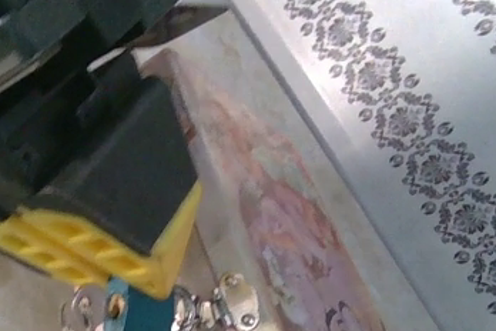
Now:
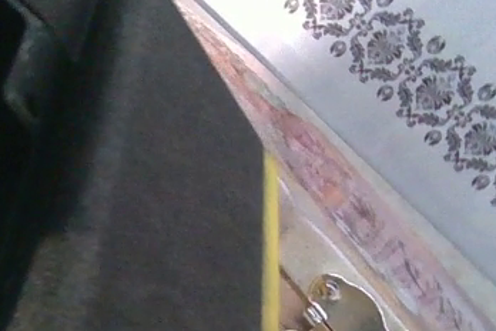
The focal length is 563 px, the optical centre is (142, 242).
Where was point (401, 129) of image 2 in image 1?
[436, 242]
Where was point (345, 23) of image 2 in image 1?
[407, 141]
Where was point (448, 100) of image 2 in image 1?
[481, 228]
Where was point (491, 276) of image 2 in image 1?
out of view
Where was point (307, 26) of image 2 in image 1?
[374, 135]
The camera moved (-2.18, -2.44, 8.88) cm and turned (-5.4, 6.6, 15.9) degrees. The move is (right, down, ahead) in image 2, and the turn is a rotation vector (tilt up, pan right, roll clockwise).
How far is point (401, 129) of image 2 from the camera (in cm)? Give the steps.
In image 1: (436, 242)
Lens distortion: small
Corrected for the turn = (436, 242) rotated by (5.4, -6.6, -15.9) degrees = (343, 122)
Disparity in x = 343 - 401 = -58 px
Pixels from centre = 343 - 142 = 201 px
Depth = (focal length × move right - pixels from centre × move ahead) / disparity = (563 × (-2.18) - 201 × 8.88) / (-58) = (-1227.34 - 1784.88) / (-58) = -3012.22 / (-58) = 51.9 cm
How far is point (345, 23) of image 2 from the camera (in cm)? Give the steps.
In image 1: (407, 141)
Lens distortion: small
Corrected for the turn = (407, 141) rotated by (5.4, -6.6, -15.9) degrees = (294, 32)
Disparity in x = 294 - 345 = -51 px
Pixels from centre = 294 - 142 = 152 px
Depth = (focal length × move right - pixels from centre × move ahead) / disparity = (563 × (-2.18) - 152 × 8.88) / (-51) = (-1227.34 - 1349.76) / (-51) = -2577.1 / (-51) = 50.5 cm
